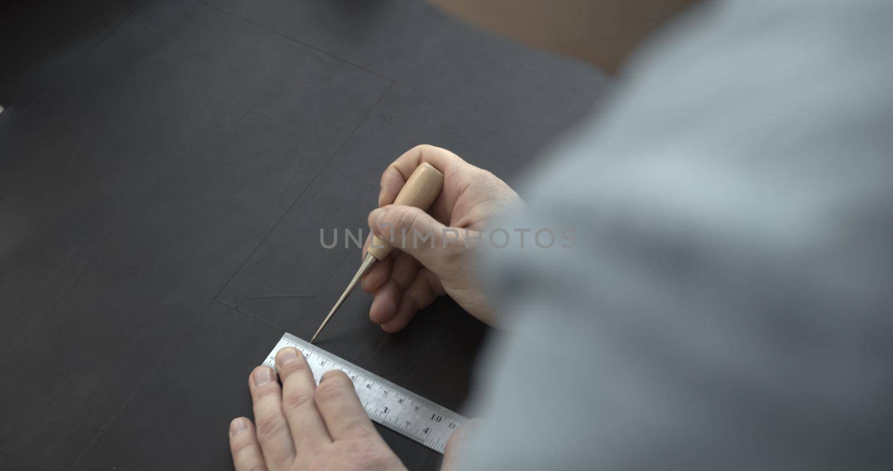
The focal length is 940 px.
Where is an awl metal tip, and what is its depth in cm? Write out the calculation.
Location: (347, 291)
Edge pixels: (311, 342), (373, 256)
Size in pixels = √((373 − 311)² + (342 − 256)²) = 106 px
Real size ≈ 6.1 cm
Depth = focal length × real size ÷ size in pixels = 940 × 6.1 ÷ 106 = 54.1 cm
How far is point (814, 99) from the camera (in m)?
0.21
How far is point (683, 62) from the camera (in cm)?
22.1
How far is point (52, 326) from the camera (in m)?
0.56
